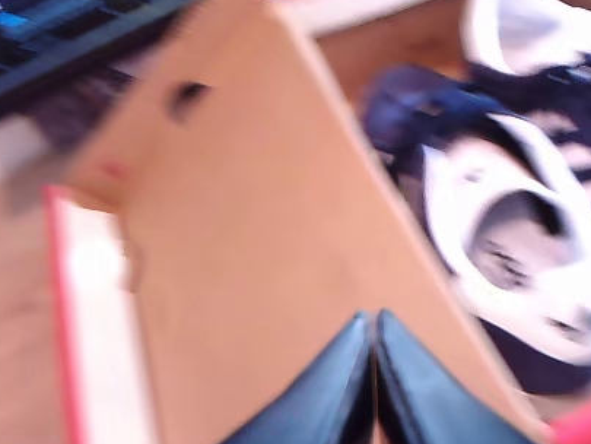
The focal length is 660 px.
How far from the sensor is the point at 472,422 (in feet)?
0.284

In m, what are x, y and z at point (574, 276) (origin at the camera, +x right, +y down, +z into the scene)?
(0.125, 0.025, 0.289)

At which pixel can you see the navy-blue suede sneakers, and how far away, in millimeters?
(574,194), 323 millimeters

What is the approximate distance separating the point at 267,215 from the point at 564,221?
6.19 inches

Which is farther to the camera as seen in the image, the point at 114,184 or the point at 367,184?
the point at 114,184

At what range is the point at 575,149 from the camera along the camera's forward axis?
14.25 inches

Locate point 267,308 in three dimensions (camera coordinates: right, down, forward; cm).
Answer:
(-1.4, 4.5, 34.4)

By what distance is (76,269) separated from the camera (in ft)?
1.488

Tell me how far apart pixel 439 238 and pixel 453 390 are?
8.78 inches

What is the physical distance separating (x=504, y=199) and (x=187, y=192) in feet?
0.695

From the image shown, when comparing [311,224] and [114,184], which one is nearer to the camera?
[311,224]

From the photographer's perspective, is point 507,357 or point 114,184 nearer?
point 507,357

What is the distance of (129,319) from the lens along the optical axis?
0.442 meters

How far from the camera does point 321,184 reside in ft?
1.118

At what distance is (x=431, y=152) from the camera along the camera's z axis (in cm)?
35.8

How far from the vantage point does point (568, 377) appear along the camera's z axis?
274 millimetres

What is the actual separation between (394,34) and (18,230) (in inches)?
13.55

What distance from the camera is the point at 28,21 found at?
0.438 metres
